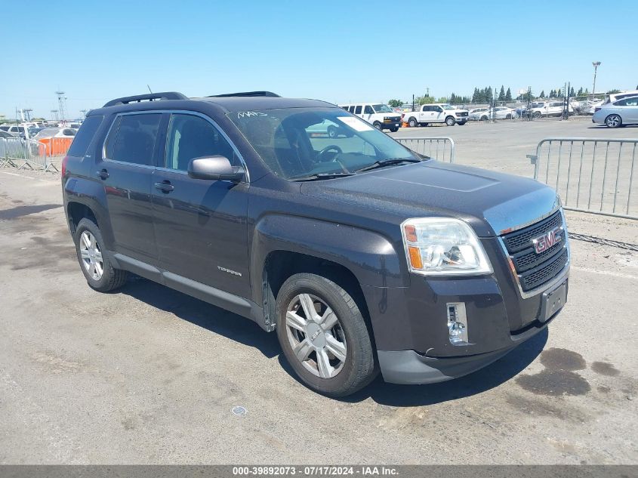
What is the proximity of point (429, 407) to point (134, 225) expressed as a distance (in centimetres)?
310

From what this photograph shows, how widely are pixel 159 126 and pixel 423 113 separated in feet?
138

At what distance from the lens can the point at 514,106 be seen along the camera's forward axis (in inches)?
2520

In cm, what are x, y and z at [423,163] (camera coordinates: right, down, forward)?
(86, -62, 461)

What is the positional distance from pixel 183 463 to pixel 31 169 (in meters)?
20.7

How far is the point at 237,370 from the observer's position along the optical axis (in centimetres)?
422

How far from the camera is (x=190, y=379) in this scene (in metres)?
4.11

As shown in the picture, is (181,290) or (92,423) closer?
(92,423)

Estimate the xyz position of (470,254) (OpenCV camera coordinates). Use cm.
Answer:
(86, 9, 320)

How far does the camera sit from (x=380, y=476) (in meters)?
2.97

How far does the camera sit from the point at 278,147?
4254mm

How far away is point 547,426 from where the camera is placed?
3336mm

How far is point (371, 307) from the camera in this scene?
10.9 ft

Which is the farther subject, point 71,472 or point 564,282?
point 564,282

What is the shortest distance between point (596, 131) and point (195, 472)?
2974 cm

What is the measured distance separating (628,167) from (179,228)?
1298cm

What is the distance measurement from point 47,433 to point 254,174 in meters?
2.14

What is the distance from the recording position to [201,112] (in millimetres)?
4539

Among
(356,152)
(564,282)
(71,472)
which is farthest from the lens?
(356,152)

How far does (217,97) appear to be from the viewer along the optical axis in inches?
202

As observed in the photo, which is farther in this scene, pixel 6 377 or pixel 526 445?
pixel 6 377

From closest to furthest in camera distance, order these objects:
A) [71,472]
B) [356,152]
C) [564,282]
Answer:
[71,472] → [564,282] → [356,152]

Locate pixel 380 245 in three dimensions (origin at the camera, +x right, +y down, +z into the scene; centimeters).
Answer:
(36, 4, 323)
